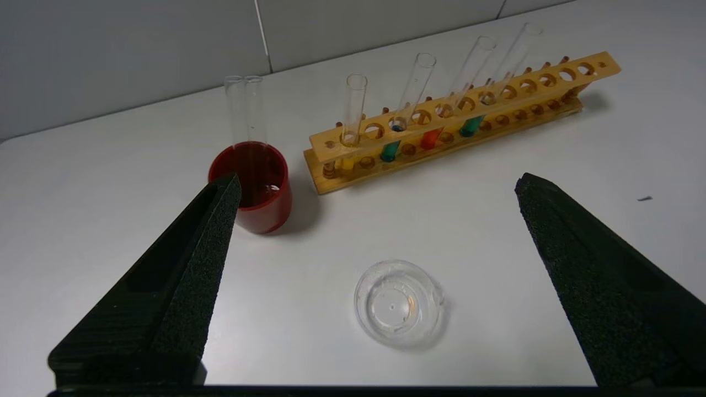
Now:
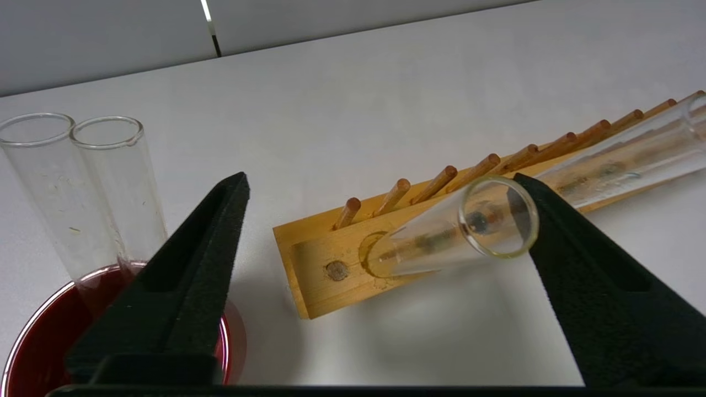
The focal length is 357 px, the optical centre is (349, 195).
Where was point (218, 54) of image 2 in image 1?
[271, 71]
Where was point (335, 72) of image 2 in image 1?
[336, 77]
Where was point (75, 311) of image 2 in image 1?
[227, 162]
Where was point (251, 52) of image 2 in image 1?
[289, 69]
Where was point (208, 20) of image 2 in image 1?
[268, 53]
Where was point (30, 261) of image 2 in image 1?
[187, 172]
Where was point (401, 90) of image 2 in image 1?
[374, 84]
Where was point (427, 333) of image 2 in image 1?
[386, 203]
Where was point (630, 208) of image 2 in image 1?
[513, 141]
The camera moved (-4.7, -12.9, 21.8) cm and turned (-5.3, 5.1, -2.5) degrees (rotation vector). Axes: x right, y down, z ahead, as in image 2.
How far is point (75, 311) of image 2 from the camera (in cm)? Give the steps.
In image 1: (227, 162)
Lens distortion: small
Without the rotation = (227, 162) rotated by (5.3, -5.1, 2.5) degrees = (191, 120)
Disparity in y = 120 − 311 = -191 px
Pixels from centre = 120 − 195 = -75 px
Depth = (focal length × move down − pixels from centre × move ahead) ÷ disparity = (357 × (-12.9) − (-75) × 21.8) ÷ (-191) = (-4605.3 − (-1635)) ÷ (-191) = -2970.3 ÷ (-191) = 15.6 cm
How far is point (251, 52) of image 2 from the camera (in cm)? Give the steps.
In image 1: (289, 69)
Lens distortion: small
Without the rotation = (289, 69) rotated by (5.3, -5.1, 2.5) degrees = (259, 24)
Disparity in y = 24 − 52 = -28 px
Pixels from centre = 24 − 195 = -171 px
Depth = (focal length × move down − pixels from centre × move ahead) ÷ disparity = (357 × (-12.9) − (-171) × 21.8) ÷ (-28) = (-4605.3 − (-3727.8)) ÷ (-28) = -877.5 ÷ (-28) = 31.3 cm
